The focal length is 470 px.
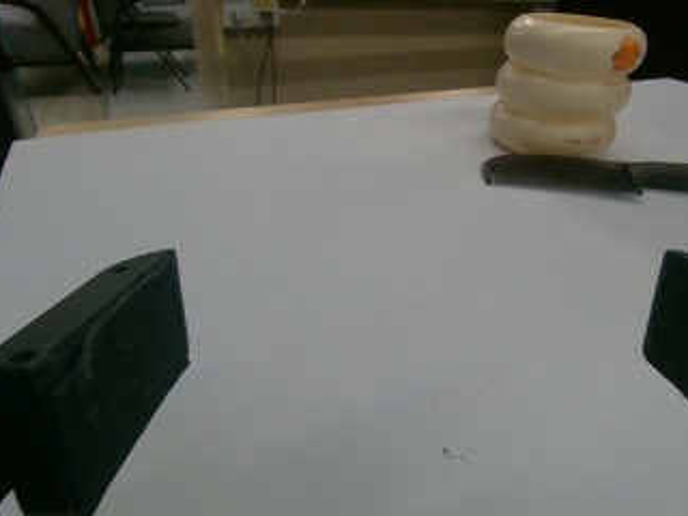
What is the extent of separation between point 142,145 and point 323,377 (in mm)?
282

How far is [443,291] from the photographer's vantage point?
225mm

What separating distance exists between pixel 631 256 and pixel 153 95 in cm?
314.7

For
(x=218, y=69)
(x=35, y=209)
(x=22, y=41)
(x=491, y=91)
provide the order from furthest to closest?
(x=22, y=41) → (x=218, y=69) → (x=491, y=91) → (x=35, y=209)

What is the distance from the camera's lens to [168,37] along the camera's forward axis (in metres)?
3.082

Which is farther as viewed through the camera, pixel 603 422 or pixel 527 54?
pixel 527 54

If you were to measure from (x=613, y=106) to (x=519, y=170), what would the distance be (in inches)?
3.51

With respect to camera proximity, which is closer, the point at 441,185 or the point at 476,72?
the point at 441,185

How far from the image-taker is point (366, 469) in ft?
0.482

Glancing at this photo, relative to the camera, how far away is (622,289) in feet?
0.754

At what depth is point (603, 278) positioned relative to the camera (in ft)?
0.776

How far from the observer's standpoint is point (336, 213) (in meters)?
0.287

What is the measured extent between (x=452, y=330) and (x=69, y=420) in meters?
0.165

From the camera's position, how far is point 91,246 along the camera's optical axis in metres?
0.251

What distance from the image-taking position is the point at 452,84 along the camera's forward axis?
1813 mm

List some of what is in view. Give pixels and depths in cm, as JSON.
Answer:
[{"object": "comb", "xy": [600, 175], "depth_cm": 32.8}, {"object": "cup", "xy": [564, 89], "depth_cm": 33.1}]

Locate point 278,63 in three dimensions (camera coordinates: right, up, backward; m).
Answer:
(-0.214, 0.640, -1.536)

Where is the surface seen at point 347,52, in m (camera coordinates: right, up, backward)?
(0.013, 0.708, -1.600)
